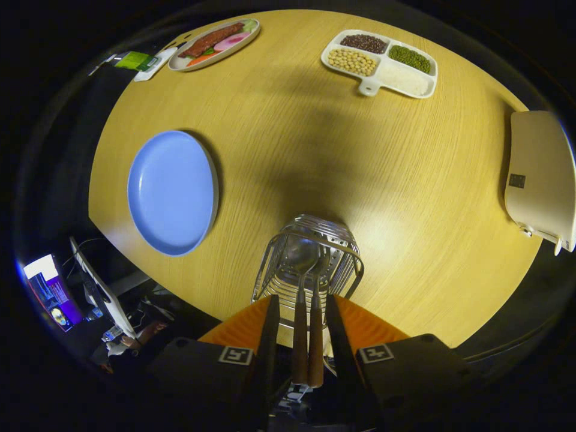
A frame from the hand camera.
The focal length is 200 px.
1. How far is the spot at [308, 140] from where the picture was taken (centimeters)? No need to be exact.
21cm
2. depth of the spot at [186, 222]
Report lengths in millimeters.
273mm
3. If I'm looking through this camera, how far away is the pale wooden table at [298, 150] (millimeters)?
220mm
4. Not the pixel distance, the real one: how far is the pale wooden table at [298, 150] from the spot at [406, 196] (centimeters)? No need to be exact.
14cm
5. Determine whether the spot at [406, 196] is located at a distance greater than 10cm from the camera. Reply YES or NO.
YES
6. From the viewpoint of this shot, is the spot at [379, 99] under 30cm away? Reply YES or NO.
YES
